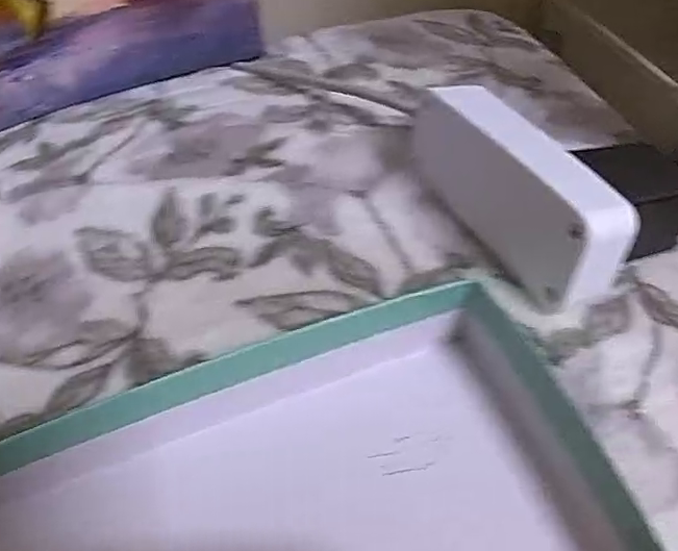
Q1. Tell me the distance from the viewpoint to point (65, 151).
1) 51.0 centimetres 2) 23.6 centimetres 3) 34.7 centimetres
A1. 3

Q2. Tell me the distance from the viewpoint to point (511, 465).
1) 20.2 centimetres 2) 12.1 centimetres 3) 33.9 centimetres
A2. 1

Q3. Tell me the distance from the viewpoint to point (480, 490).
1) 19.6 centimetres 2) 34.2 centimetres
A3. 1

Q4. Tell me the distance from the viewpoint to point (359, 507).
1) 41.0 centimetres 2) 19.3 centimetres
A4. 2

Q5. Tell me the distance from the viewpoint to point (549, 88).
1) 8.8 centimetres 2) 80.3 centimetres 3) 38.4 centimetres 4) 18.4 centimetres
A5. 3

Q6. Tell me the distance from the viewpoint to point (611, 290).
1) 16.1 centimetres 2) 26.2 centimetres
A6. 2

Q7. In the actual world, point (359, 507) is how far from point (480, 490)?
1) 2.8 centimetres 2) 4.0 centimetres
A7. 2

Q8. Range to point (255, 441)?
1) 7.1 centimetres 2) 21.0 centimetres 3) 4.2 centimetres 4) 12.3 centimetres
A8. 2

